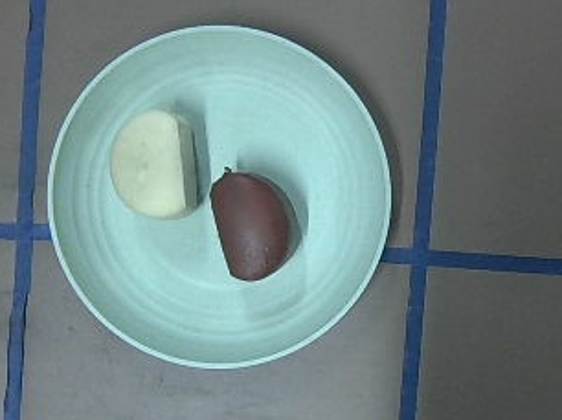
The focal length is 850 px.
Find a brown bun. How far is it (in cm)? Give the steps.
Location: (256, 226)
Edge pixels: (241, 171), (268, 276)
Size in pixels = sqrt((268 - 241)^2 + (276 - 171)^2) = 108 px
Real size ≈ 6.2 cm
Depth = focal length * real size / size in pixels = 850 * 6.2 / 108 = 48.8 cm
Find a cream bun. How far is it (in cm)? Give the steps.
Location: (157, 162)
Edge pixels: (154, 109), (154, 217)
Size in pixels = 217 - 109 = 108 px
Real size ≈ 6.2 cm
Depth = focal length * real size / size in pixels = 850 * 6.2 / 108 = 48.8 cm
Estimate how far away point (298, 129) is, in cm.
51.9
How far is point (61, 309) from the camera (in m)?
0.525
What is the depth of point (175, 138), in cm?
48.2
